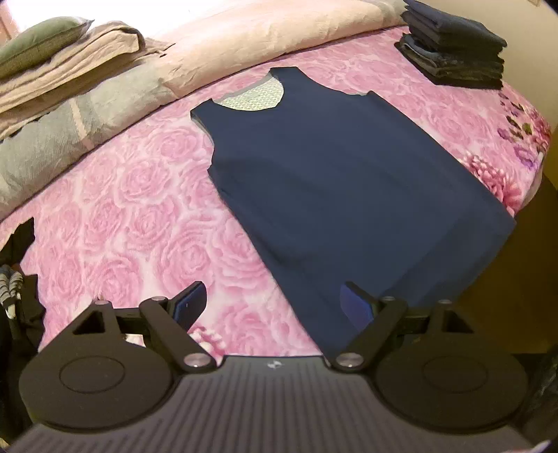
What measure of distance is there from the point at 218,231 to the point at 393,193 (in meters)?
0.295

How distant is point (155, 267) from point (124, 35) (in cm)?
67.8

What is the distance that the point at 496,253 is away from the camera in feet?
1.055

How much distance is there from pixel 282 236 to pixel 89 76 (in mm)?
727

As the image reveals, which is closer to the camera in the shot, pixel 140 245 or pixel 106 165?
pixel 140 245

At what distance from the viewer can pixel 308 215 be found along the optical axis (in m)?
0.397

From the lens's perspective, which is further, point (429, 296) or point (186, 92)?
point (186, 92)

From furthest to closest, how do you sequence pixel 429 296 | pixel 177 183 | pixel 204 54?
pixel 204 54, pixel 177 183, pixel 429 296

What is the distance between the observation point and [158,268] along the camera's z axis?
0.381 metres

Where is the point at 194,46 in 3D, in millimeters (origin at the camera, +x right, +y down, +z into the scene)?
(-230, -508, 592)

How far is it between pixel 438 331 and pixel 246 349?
289mm

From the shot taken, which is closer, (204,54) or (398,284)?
(398,284)

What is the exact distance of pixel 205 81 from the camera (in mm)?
617

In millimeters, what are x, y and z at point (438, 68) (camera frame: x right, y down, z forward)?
(475, -450, 539)

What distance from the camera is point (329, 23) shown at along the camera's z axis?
26.30 inches

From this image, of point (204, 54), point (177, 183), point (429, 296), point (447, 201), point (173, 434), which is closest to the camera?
point (173, 434)

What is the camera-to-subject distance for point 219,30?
636 mm

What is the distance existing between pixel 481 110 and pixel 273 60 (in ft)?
2.084

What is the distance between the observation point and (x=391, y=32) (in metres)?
0.776

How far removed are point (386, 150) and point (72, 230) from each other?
0.669 m

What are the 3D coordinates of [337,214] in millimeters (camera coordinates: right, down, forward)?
(96, -14, 393)

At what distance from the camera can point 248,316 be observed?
332 mm

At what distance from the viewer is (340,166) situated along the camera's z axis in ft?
1.441
